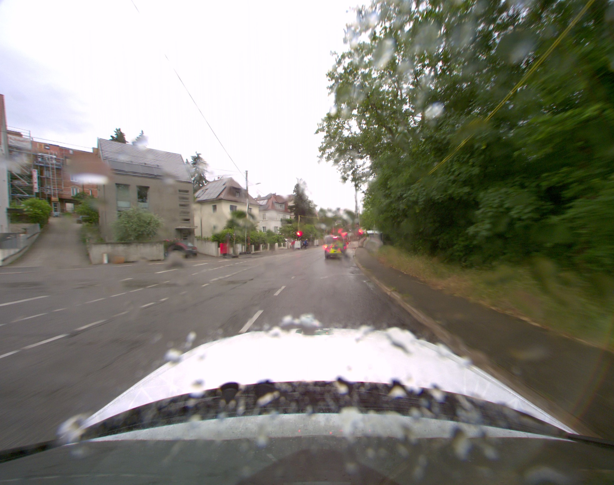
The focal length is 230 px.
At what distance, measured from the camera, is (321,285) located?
8016 mm

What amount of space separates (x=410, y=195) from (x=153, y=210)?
2647 centimetres

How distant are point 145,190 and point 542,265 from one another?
32.9 metres

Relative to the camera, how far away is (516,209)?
4.83 m

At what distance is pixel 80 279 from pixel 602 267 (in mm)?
15705

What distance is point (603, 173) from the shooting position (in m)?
4.34

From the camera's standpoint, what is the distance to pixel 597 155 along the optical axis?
4283mm

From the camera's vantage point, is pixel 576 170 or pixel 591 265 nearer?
pixel 591 265

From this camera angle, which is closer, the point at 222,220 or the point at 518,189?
the point at 518,189

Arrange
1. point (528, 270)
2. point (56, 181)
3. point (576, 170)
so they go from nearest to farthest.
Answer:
point (576, 170) < point (528, 270) < point (56, 181)

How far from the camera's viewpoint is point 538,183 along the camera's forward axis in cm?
570

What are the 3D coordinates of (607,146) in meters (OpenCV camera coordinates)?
(5.28, -1.67, 4.09)

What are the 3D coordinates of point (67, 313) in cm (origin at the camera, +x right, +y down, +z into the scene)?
(-550, 161, 519)

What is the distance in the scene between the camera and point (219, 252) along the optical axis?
2212cm

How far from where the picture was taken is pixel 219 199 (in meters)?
35.3

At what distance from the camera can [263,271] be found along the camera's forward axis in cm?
1185

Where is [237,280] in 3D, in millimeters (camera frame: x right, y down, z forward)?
(-3009, 1593, 9408)

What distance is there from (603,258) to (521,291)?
3.95 feet

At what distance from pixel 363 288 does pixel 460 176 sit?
4341 millimetres

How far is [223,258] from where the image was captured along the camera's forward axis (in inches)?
770

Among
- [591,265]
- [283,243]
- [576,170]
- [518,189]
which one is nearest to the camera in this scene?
[591,265]

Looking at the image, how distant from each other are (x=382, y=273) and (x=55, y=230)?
143ft

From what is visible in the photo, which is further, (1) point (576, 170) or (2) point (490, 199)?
(2) point (490, 199)
